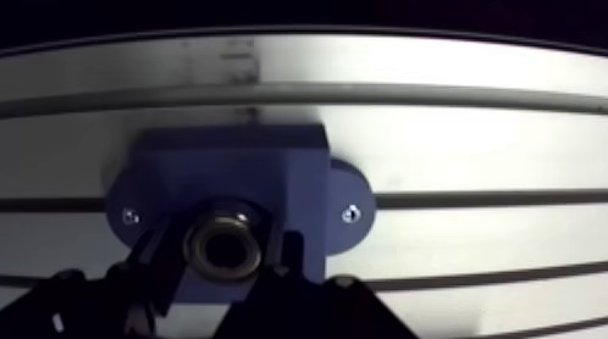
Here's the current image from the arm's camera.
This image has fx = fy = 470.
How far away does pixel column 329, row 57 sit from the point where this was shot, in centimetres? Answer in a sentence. Pixel column 329, row 57 appears at a camera distance of 17.9 cm.
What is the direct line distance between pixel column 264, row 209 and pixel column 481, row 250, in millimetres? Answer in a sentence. From pixel column 264, row 209 to pixel column 481, row 250 it is 117 mm.
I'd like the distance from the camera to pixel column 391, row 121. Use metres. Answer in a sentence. The depth of pixel column 391, row 121 is 0.192 m.
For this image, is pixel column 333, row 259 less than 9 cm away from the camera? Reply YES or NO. NO.
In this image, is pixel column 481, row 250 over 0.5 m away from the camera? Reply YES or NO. NO.
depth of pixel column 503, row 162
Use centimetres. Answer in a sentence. The depth of pixel column 503, row 162 is 20.2 cm.
